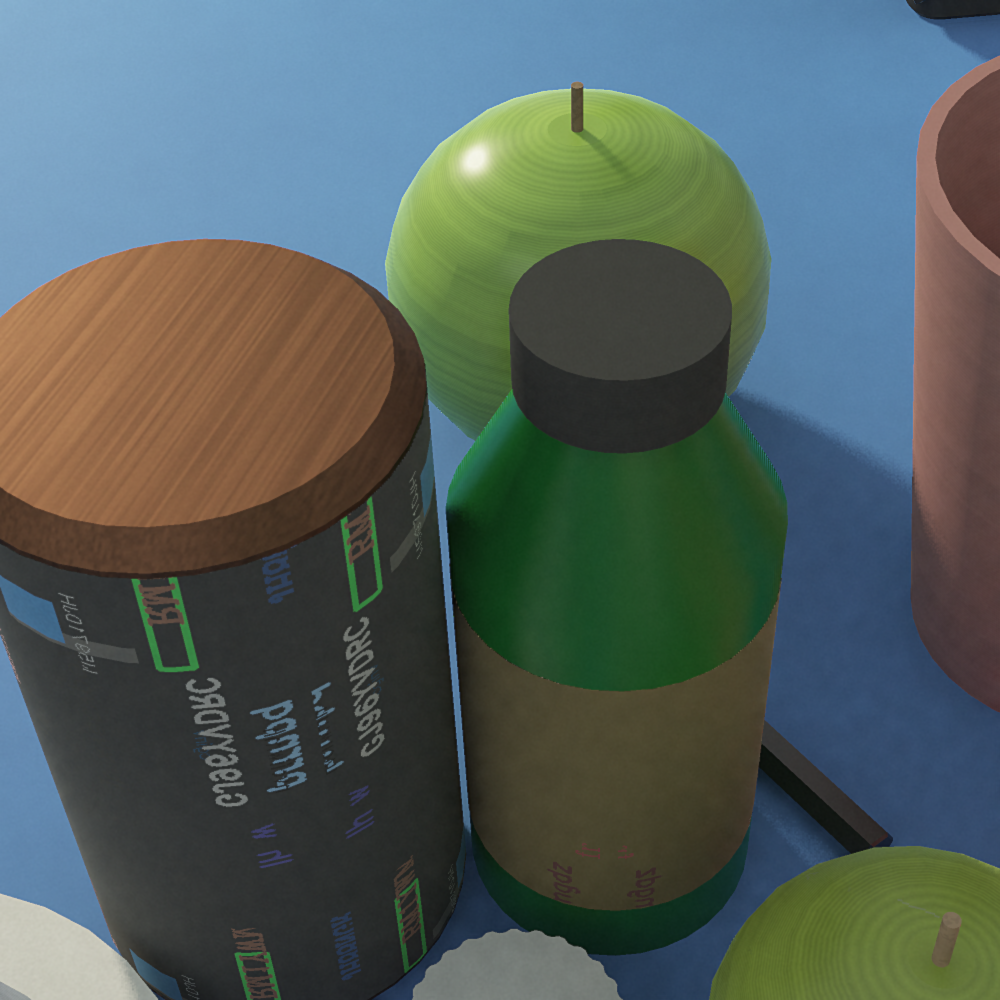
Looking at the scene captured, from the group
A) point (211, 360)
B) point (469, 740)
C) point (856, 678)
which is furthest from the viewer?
point (856, 678)

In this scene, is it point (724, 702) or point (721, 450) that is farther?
point (724, 702)

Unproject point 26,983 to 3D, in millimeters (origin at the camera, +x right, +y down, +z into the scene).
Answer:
(-76, 77, 277)

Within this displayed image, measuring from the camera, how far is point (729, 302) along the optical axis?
23.3 centimetres

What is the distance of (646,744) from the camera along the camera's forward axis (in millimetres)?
260

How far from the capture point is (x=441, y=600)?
259mm

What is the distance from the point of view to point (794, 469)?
0.387 metres

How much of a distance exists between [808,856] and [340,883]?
95 mm

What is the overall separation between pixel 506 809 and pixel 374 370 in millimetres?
89

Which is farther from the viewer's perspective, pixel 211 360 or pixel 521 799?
pixel 521 799

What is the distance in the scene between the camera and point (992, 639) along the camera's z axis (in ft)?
1.061

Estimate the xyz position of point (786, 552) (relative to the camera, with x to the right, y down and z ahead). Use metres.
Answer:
(0.061, 0.011, 0.370)

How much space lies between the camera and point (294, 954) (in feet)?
0.906

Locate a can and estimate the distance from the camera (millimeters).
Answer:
(234, 614), 218 millimeters

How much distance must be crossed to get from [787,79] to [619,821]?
0.954ft

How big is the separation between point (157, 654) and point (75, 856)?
0.380ft

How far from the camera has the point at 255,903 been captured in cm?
26.4

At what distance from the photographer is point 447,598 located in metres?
0.364
